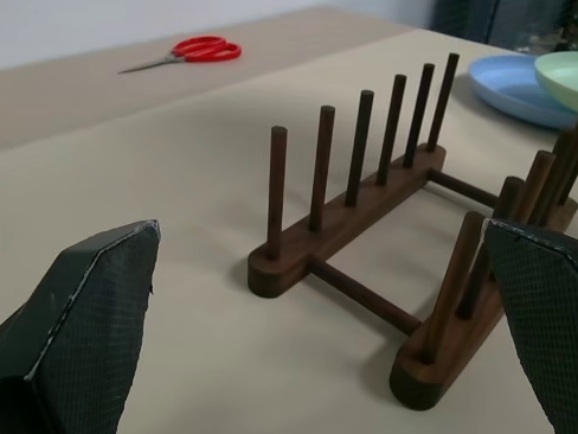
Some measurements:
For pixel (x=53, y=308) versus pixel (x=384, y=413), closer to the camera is pixel (x=53, y=308).
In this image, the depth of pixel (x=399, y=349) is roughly 21.6 centimetres.
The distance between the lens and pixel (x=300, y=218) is 31.7 centimetres.
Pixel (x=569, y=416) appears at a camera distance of 7.7 centimetres.
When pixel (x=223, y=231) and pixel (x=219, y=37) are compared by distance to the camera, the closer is pixel (x=223, y=231).
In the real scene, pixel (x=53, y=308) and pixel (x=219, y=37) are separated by 62.7 centimetres, point to point.
